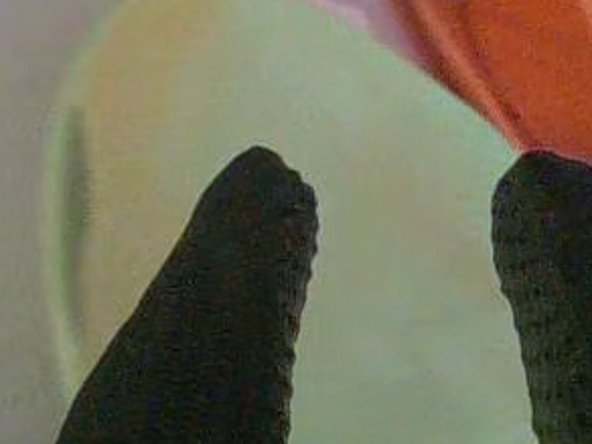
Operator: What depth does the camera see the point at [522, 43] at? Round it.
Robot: 33 centimeters
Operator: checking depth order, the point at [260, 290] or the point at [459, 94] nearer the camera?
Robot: The point at [260, 290]
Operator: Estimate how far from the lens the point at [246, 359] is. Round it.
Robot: 7 centimeters
